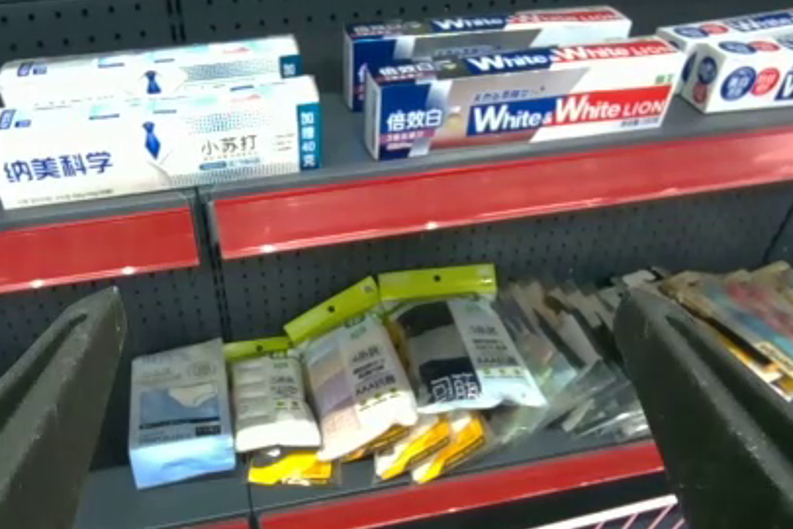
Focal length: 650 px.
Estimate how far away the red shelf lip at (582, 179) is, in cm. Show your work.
True size ≈ 4.0 cm
Opposite edges: (579, 153), (586, 209)
Size in the image = sqrt((586 - 579)^2 + (209 - 153)^2) = 56 px
Depth = focal length * true size / size in the image = 650 * 4.0 / 56 = 46.4 cm
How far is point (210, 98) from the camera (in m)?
0.415
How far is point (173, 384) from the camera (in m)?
0.792
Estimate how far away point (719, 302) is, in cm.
89.1
